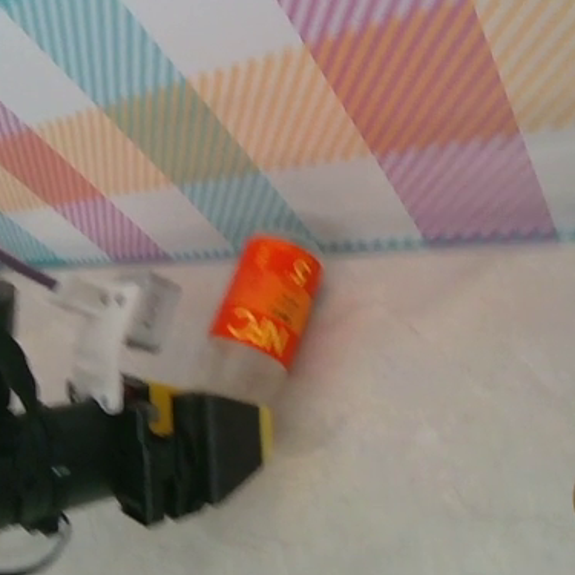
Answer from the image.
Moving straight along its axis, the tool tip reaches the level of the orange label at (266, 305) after 26cm.
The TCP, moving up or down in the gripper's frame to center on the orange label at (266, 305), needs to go 13cm down.
